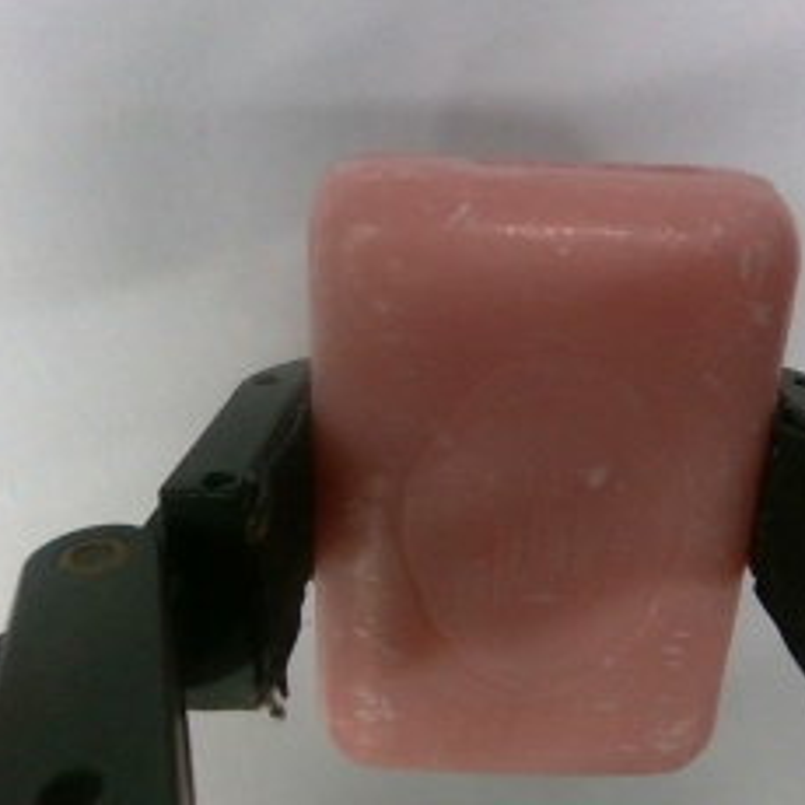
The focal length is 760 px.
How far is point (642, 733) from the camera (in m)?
0.084
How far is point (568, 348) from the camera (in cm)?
6.9
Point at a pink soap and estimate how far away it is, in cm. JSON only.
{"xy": [551, 302], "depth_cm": 6.8}
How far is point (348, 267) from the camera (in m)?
0.071
